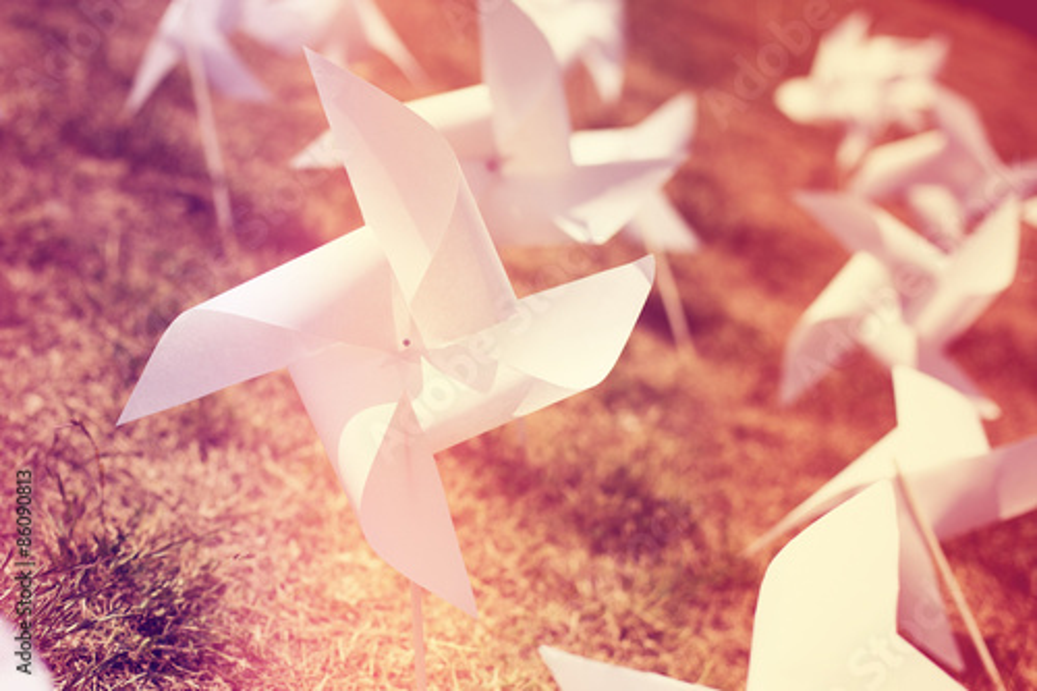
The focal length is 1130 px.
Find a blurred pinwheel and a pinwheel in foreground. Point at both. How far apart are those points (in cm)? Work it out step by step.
Blurred pinwheel: pixel (899, 295), depth: about 66.2 cm
Pinwheel in foreground: pixel (401, 335), depth: about 48.6 cm
Offset across the image: about 27.3 cm
Depth offset = 66.2 - 48.6 = 17.6 cm
Total distance = sqrt(offset across the image^2 + depth offset^2) = sqrt(27.3^2 + 17.6^2) = 32.5 cm
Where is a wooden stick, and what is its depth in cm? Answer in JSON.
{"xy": [210, 144], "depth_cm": 68.7}
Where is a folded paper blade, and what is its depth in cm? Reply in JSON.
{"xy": [415, 204], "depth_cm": 46.8}
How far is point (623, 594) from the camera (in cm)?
54.5
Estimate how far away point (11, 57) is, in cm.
75.7
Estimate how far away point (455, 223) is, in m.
0.47
